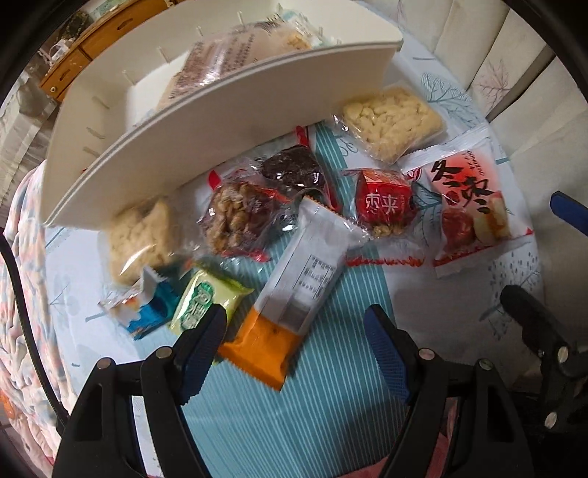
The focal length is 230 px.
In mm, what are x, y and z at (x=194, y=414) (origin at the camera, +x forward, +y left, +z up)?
(150, 89, -149)

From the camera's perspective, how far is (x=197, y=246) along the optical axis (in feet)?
0.55

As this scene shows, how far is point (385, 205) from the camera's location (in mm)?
122

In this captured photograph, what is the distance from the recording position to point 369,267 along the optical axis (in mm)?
156

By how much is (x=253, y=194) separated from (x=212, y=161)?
54mm

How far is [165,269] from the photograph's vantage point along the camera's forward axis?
15.2cm

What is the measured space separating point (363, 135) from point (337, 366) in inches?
6.57

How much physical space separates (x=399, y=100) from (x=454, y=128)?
0.08 m

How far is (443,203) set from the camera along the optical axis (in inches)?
4.64

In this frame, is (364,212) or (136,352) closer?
(364,212)

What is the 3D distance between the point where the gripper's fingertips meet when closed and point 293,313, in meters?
0.008

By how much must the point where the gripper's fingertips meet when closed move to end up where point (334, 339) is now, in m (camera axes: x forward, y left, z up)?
(0.022, -0.031, -0.030)

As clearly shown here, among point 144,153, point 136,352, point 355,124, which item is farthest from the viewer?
point 136,352

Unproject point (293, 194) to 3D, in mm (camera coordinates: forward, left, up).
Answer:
(144, -1, 36)

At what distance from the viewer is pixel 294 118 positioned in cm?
14.7

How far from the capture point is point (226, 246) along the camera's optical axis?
14.0cm

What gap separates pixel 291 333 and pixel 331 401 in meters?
0.07

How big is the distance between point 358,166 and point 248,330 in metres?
0.14

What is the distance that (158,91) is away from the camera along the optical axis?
191 millimetres

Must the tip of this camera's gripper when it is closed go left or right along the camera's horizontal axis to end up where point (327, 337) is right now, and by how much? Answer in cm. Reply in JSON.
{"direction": "right", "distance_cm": 2.5}

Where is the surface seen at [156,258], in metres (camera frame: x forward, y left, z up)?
(0.142, 0.098, -0.007)

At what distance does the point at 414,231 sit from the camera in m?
0.15

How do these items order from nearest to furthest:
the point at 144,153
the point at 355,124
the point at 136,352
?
the point at 144,153 → the point at 355,124 → the point at 136,352

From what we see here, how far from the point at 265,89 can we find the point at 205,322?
12.6 centimetres

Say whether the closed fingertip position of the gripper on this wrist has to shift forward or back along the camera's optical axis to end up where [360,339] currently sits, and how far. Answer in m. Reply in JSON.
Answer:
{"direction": "forward", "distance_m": 0.020}

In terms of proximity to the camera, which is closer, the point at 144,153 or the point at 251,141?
the point at 144,153

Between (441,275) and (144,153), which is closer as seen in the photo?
(144,153)
